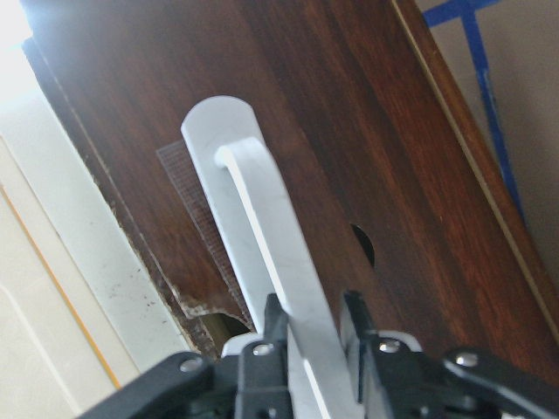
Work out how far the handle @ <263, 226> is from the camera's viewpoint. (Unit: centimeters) ~13.0 centimetres
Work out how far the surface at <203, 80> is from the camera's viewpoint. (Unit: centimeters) ~16.3 centimetres
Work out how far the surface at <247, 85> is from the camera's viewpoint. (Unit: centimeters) ~16.8 centimetres
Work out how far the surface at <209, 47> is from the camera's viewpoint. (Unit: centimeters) ~16.5 centimetres
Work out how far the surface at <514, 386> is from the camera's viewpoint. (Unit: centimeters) ~9.2 centimetres
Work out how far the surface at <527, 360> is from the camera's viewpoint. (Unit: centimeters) ~25.1 centimetres
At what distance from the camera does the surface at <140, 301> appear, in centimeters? ~21.3 centimetres
